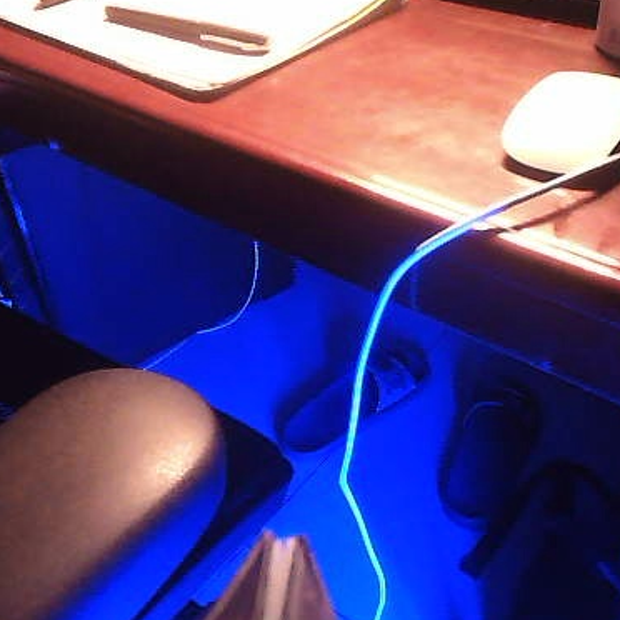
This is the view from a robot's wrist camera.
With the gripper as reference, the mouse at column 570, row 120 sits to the right.
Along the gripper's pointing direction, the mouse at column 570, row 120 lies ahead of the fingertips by 0.310 m.
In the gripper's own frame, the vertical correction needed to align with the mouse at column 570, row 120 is 0.055 m down.
